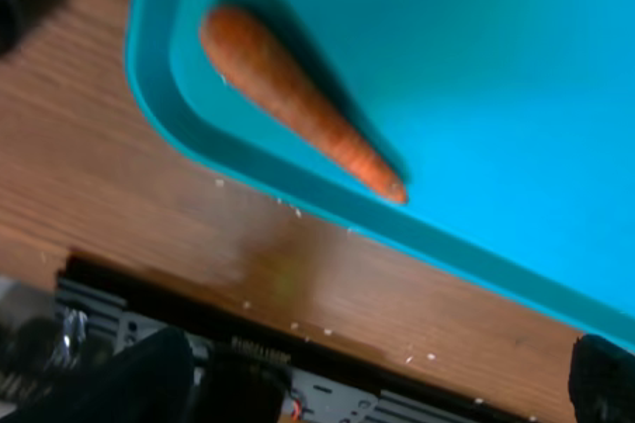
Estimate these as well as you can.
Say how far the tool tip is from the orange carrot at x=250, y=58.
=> Roughly 137 mm.
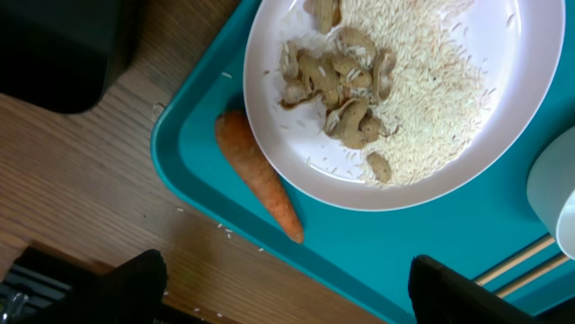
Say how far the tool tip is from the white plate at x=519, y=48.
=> Roughly 197 mm.
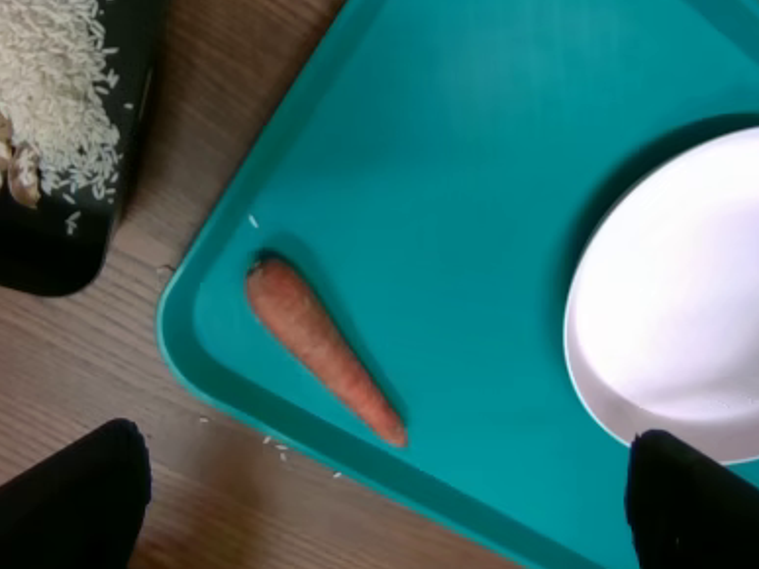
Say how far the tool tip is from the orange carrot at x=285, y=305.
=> Roughly 203 mm.
